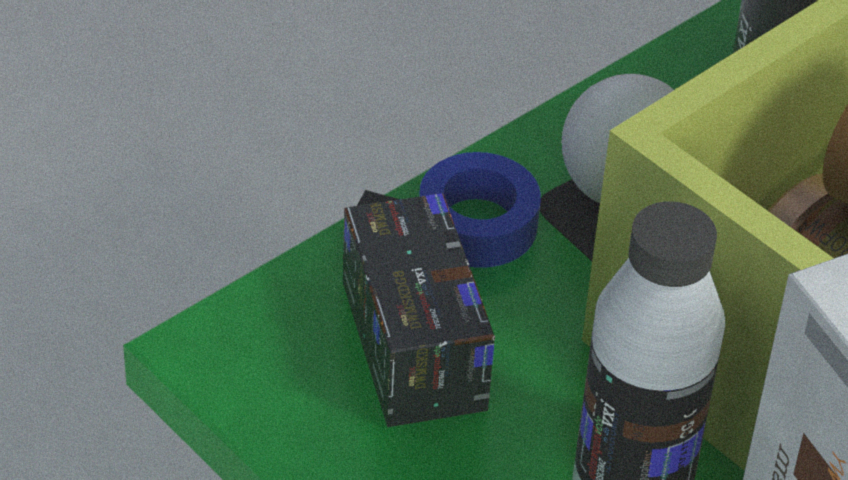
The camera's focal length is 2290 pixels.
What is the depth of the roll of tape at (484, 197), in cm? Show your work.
Real size ≈ 5.5 cm
Opposite edges: (454, 155), (524, 252)
Apparent size = √((524 - 454)² + (252 - 155)²) = 120 px
Depth = focal length · real size / apparent size = 2290 · 5.5 / 120 = 105.0 cm
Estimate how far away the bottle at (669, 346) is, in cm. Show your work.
Real size ≈ 4.7 cm
Opposite edges: (592, 336), (719, 354)
Apparent size = √((719 - 592)² + (354 - 336)²) = 128 px
Depth = focal length · real size / apparent size = 2290 · 4.7 / 128 = 84.1 cm
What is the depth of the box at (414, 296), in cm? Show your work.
Real size ≈ 9.4 cm
Opposite edges: (385, 202), (451, 416)
Apparent size = √((451 - 385)² + (416 - 202)²) = 224 px
Depth = focal length · real size / apparent size = 2290 · 9.4 / 224 = 96.1 cm
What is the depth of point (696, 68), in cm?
109.1
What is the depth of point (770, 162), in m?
0.962
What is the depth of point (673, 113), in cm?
88.7
